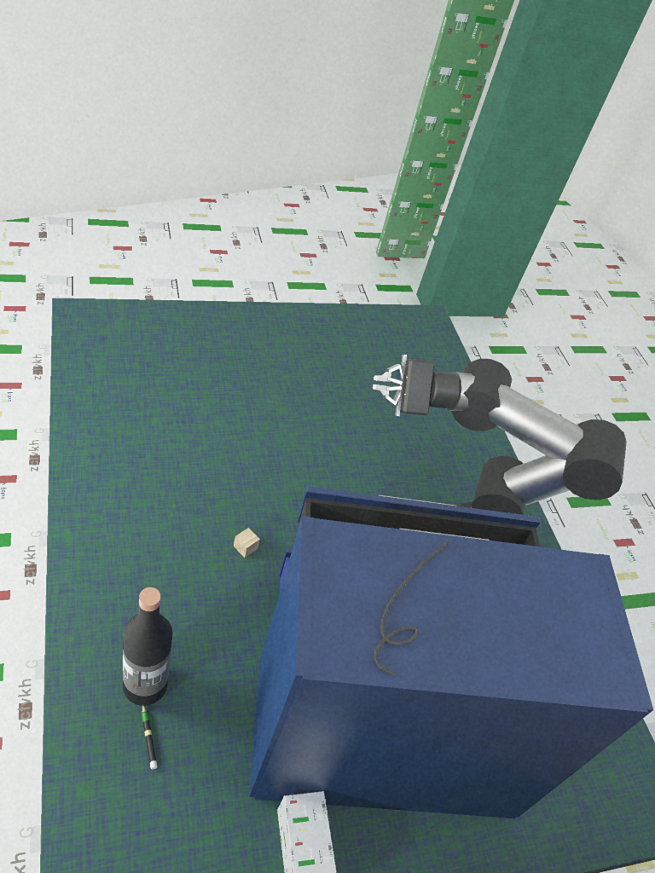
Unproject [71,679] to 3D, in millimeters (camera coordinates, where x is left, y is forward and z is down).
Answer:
(440, 1306, 417)

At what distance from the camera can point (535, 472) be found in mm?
1490

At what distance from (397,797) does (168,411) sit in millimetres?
962

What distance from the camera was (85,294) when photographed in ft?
9.529

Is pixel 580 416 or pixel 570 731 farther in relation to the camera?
pixel 580 416

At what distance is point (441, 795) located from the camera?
1.213m

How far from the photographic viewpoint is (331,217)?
11.853 feet

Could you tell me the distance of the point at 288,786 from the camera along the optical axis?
3.895ft

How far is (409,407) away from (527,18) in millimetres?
1634

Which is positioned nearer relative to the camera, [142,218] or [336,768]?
[336,768]

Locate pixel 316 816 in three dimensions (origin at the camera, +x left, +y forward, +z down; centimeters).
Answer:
(1.6, 116.7, 58.3)

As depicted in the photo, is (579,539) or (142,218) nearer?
(579,539)

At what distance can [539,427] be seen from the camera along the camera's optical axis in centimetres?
147.0

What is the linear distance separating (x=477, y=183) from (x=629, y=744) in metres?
2.027

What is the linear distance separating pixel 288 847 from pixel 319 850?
4.7 cm

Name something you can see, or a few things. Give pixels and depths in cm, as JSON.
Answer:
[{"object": "bottle", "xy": [147, 651], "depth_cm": 116.2}, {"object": "cube", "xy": [246, 542], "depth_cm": 152.0}]

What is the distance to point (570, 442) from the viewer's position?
1435 mm

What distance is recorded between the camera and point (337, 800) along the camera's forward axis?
1.233 metres
